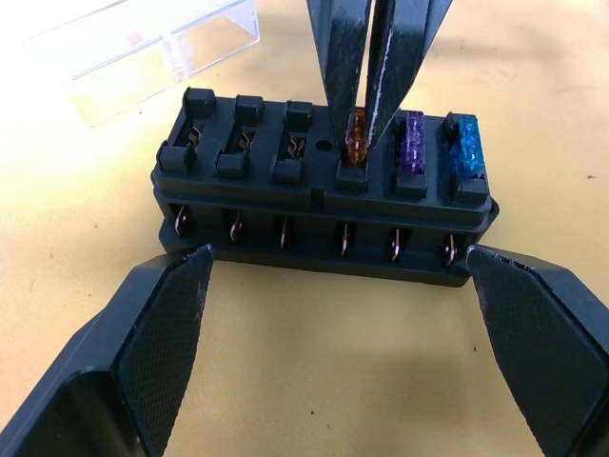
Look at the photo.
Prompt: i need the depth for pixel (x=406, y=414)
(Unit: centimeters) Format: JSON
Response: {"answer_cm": 9.9}

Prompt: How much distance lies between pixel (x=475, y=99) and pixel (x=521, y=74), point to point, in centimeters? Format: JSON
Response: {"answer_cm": 3.3}

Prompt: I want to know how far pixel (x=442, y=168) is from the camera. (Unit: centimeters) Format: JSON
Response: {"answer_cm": 11.1}

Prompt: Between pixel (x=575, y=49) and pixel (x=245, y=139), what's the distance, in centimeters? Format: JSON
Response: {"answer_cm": 18.3}

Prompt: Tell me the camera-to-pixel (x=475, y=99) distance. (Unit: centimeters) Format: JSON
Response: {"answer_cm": 17.0}

